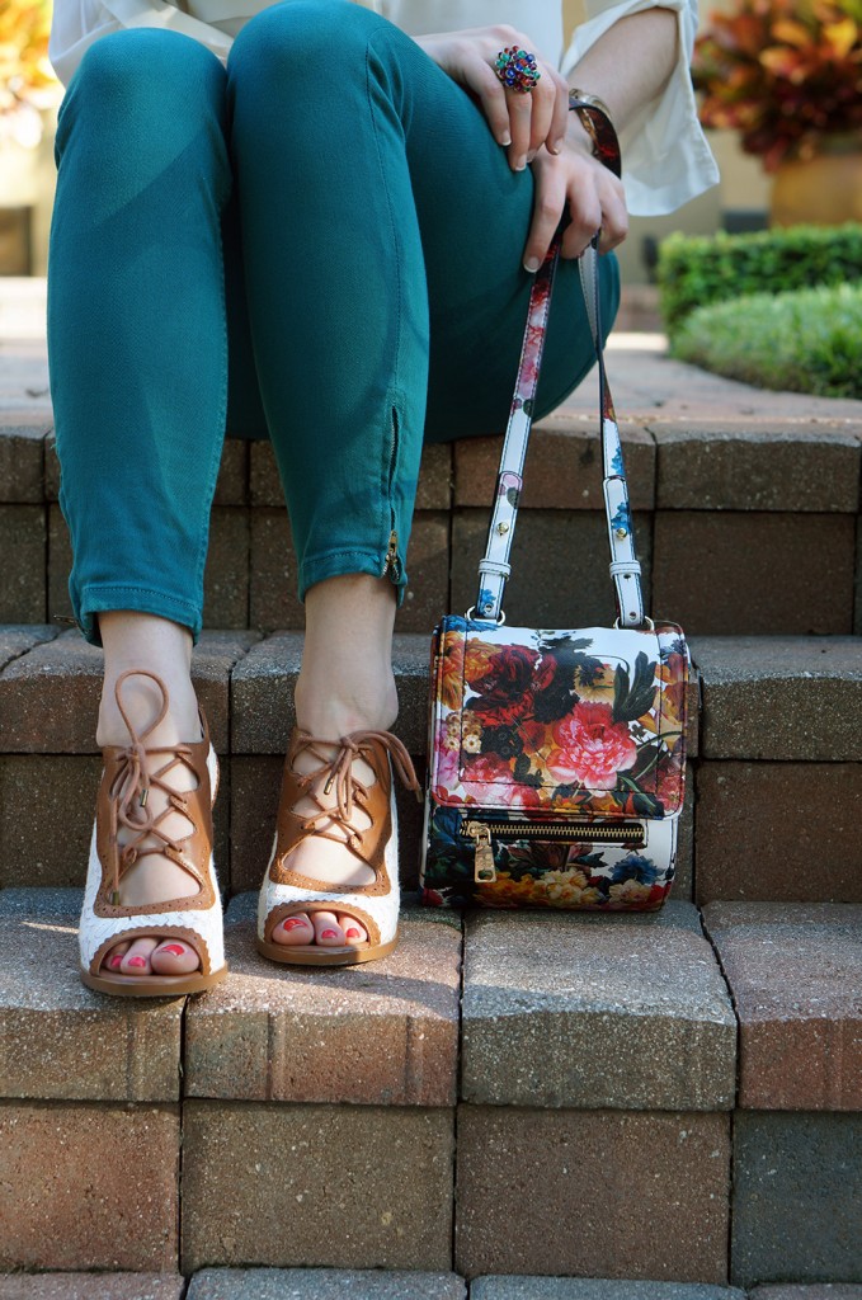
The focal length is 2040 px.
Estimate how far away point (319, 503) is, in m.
1.322
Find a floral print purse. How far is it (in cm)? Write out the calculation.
Position in the image: (555, 714)
Opposite edges: (550, 907), (555, 240)
Size in the image = √((555 − 550)² + (907 − 240)²) = 667 px
Actual size ≈ 44.0 cm
Depth = focal length × actual size ÷ size in the image = 2040 × 44.0 ÷ 667 = 134.6 cm
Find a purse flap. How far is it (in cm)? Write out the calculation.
Position in the image: (557, 720)
Opposite edges: (433, 712), (683, 728)
Size in the image = √((683 − 433)² + (728 − 712)²) = 251 px
Actual size ≈ 16.5 cm
Depth = focal length × actual size ÷ size in the image = 2040 × 16.5 ÷ 251 = 134.1 cm
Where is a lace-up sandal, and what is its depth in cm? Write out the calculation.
Position in the image: (145, 842)
Opposite edges: (150, 994), (155, 674)
Size in the image = √((155 − 150)² + (994 − 674)²) = 320 px
Actual size ≈ 20.1 cm
Depth = focal length × actual size ÷ size in the image = 2040 × 20.1 ÷ 320 = 128.1 cm
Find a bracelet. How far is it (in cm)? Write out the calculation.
Position in the image: (597, 127)
Opposite edges: (578, 90), (621, 174)
Size in the image = √((621 − 578)² + (174 − 90)²) = 94 px
Actual size ≈ 7.1 cm
Depth = focal length × actual size ÷ size in the image = 2040 × 7.1 ÷ 94 = 154.1 cm
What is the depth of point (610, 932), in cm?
137.2
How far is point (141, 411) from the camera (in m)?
1.282
